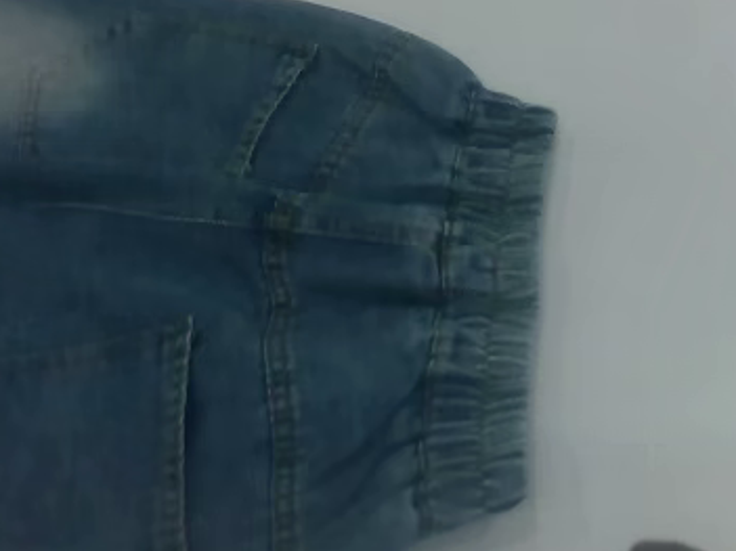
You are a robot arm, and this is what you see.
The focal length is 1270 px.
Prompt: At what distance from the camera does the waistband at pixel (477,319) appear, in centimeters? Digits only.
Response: 52.9

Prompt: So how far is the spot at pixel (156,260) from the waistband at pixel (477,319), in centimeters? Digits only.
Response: 14.3

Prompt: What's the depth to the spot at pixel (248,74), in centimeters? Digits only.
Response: 64.3

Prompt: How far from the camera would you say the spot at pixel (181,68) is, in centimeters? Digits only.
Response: 65.3

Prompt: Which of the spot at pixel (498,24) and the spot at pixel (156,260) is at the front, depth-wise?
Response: spot at pixel (156,260)

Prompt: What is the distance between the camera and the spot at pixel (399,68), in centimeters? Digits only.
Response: 63.3

